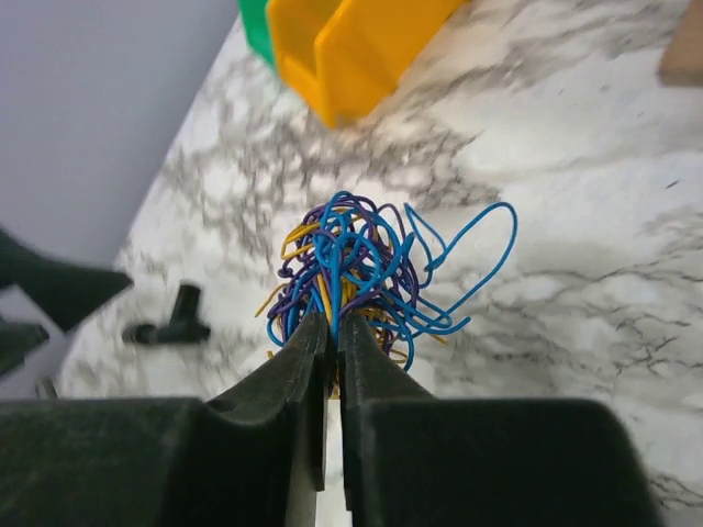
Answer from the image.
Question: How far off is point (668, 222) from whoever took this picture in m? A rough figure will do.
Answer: approximately 0.19 m

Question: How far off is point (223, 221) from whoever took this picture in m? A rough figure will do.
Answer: approximately 0.46 m

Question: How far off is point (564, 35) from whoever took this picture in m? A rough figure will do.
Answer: approximately 0.26 m

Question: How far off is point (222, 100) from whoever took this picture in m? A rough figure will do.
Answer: approximately 0.58 m

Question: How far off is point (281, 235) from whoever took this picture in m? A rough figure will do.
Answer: approximately 0.38 m

